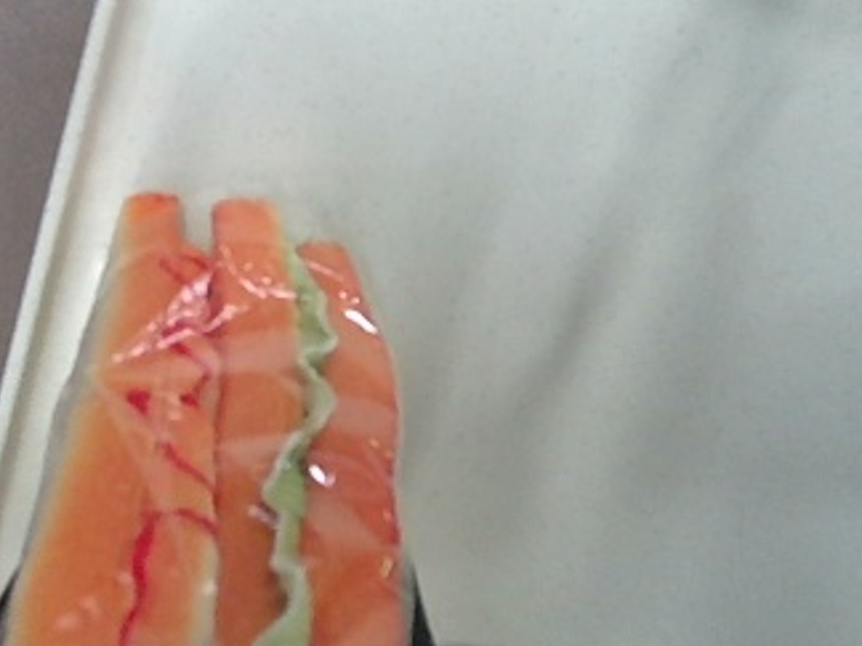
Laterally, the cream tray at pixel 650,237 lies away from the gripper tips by 3.4 inches to the right.
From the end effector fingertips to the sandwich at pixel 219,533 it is 1.3 inches.
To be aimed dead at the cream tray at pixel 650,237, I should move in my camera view up.
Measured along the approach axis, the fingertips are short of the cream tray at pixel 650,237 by 2.6 inches.
